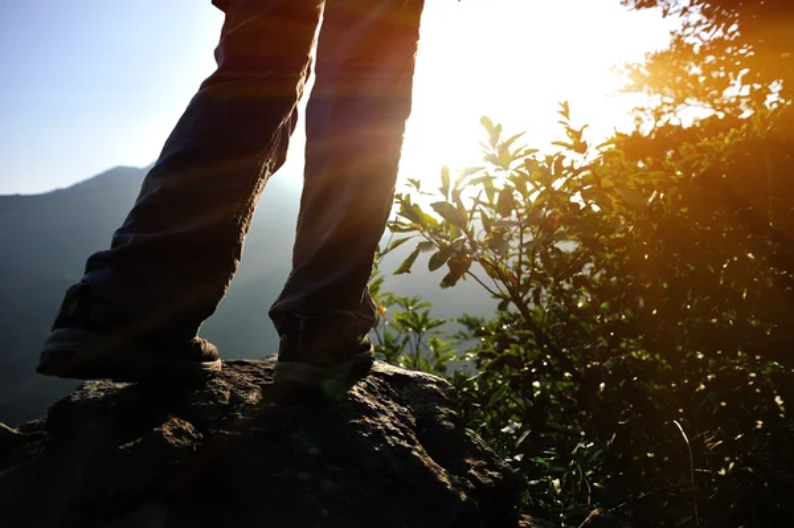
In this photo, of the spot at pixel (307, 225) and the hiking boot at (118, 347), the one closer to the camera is the hiking boot at (118, 347).
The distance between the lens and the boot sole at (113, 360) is 97.0 cm.
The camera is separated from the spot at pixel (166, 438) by 93.3 cm.
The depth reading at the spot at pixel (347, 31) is 122.3 cm.
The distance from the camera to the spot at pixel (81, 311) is 97.1 cm.
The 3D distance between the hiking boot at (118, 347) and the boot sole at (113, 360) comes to 2.2 cm.
